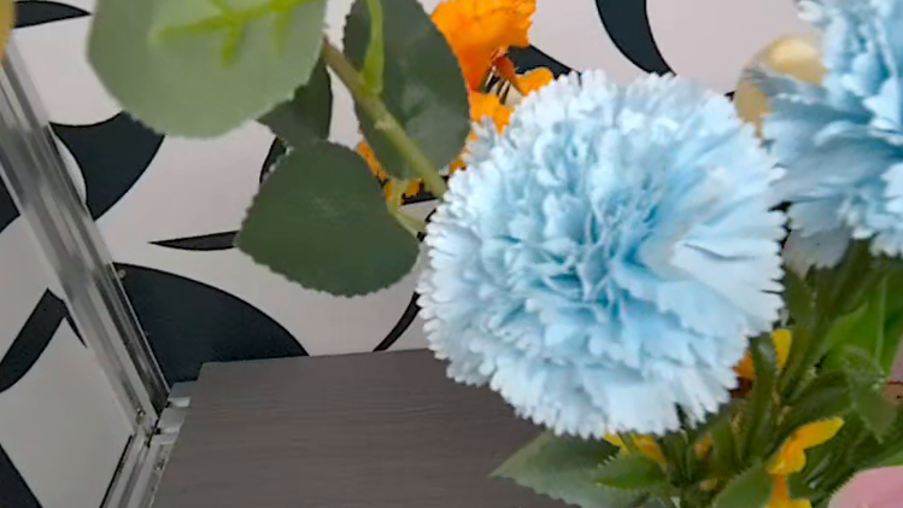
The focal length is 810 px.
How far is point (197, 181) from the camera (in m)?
0.603
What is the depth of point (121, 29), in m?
0.108
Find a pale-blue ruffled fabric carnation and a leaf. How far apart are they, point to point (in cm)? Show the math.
Pale-blue ruffled fabric carnation: pixel (603, 269), depth ≈ 14.3 cm
Leaf: pixel (322, 229), depth ≈ 14.3 cm
Gap across the image ≈ 5.0 cm
Depth gap = 14.3 - 14.3 = 0.0 cm
Distance = sqrt(gap across the image^2 + depth gap^2) = sqrt(5.0^2 + 0.0^2) = 5.0 cm
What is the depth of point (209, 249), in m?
0.638
